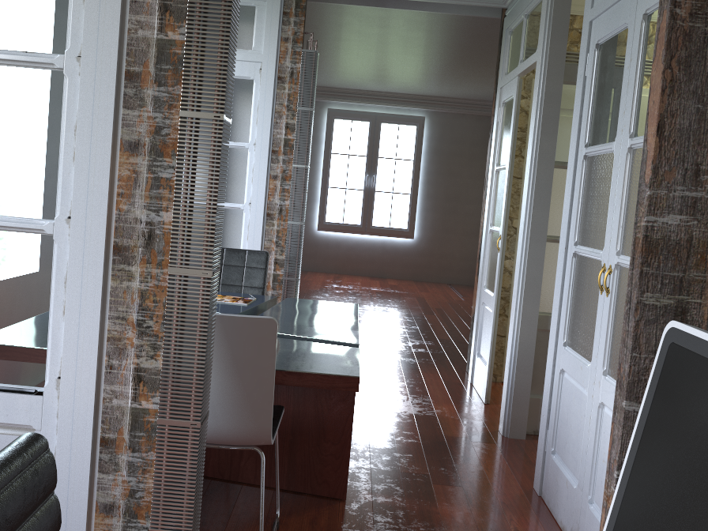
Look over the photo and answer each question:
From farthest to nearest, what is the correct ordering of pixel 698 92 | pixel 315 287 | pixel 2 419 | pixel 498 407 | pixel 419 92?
pixel 419 92
pixel 315 287
pixel 498 407
pixel 2 419
pixel 698 92

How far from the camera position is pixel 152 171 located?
70.2 inches

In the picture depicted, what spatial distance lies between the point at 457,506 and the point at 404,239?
28.0 feet

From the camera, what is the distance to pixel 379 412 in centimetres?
436

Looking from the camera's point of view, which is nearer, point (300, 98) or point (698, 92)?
point (698, 92)

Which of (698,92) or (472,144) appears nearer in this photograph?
(698,92)

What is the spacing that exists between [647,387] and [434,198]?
10786 millimetres

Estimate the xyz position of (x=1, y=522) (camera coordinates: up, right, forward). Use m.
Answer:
(-0.24, -0.33, 0.67)

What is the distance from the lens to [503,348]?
5349 mm

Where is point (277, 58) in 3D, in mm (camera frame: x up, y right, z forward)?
(1444, -531, 4811)

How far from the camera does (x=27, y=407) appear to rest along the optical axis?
1.87m

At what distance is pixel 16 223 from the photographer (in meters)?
1.82

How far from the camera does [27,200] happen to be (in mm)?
1829

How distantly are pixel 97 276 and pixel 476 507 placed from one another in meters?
2.05

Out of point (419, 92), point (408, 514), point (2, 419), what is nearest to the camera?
point (2, 419)

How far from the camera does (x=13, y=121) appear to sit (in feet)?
5.93

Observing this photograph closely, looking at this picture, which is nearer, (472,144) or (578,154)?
(578,154)

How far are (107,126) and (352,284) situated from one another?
856 centimetres

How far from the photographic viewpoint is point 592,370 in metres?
2.76

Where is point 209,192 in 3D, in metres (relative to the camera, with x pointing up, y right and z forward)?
(0.19, -0.37, 1.77)

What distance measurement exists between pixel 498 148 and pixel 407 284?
6008 mm

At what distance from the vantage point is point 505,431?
410cm

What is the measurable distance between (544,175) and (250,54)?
221 cm
